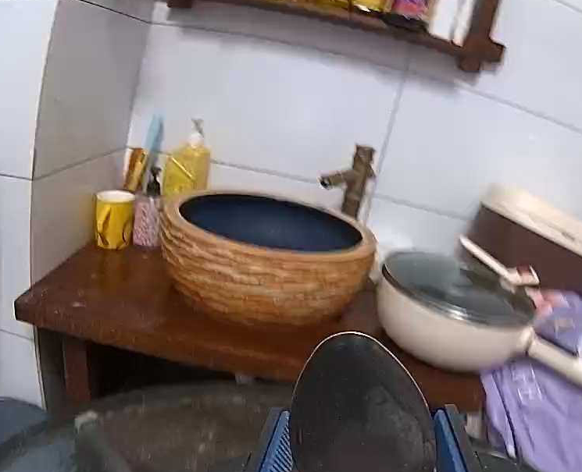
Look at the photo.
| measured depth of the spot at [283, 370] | 68.7 centimetres |
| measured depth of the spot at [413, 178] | 107.6 centimetres |
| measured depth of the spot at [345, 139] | 106.1 centimetres |
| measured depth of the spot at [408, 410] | 11.1 centimetres |
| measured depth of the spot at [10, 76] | 66.1 centimetres |
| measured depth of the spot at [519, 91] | 99.6 centimetres |
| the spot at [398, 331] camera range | 75.1 centimetres |
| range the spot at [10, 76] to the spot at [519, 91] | 104.1 centimetres |
